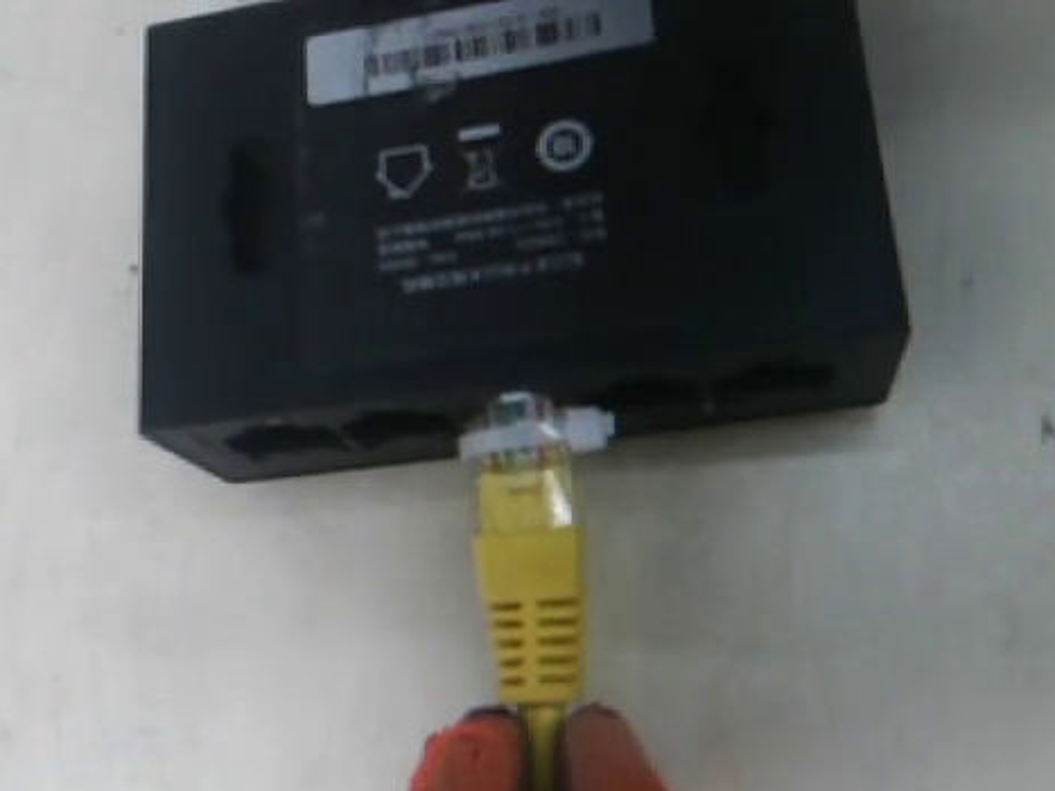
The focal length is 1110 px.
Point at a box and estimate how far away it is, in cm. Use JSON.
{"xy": [511, 206], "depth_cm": 11.8}
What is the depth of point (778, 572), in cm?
13.0
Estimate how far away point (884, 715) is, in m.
0.125
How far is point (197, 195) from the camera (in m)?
0.126
